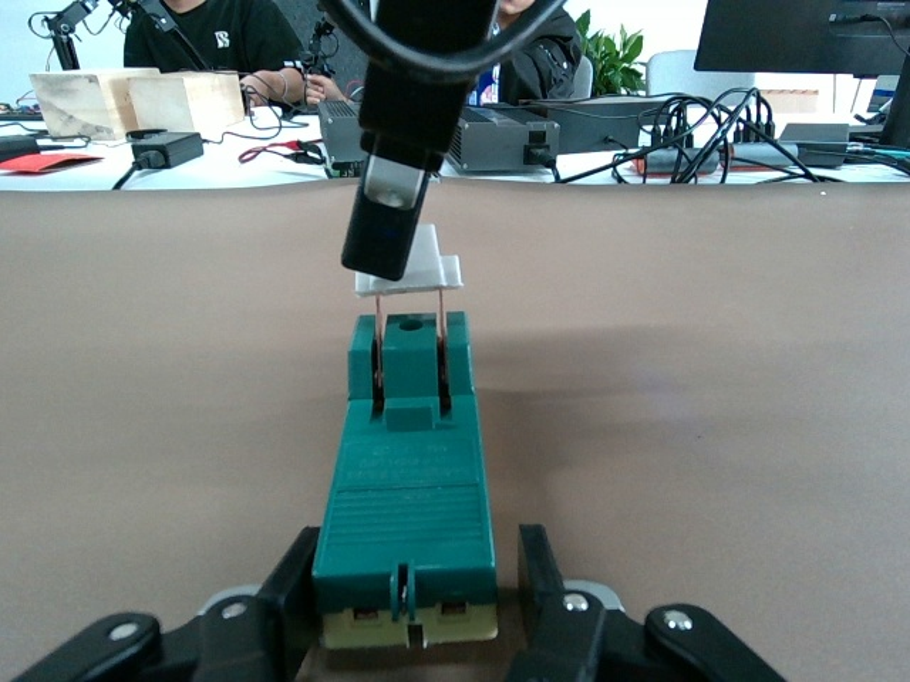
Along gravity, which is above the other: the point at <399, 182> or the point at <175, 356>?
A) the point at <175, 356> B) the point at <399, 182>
B
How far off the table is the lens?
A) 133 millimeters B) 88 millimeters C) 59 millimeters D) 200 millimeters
A
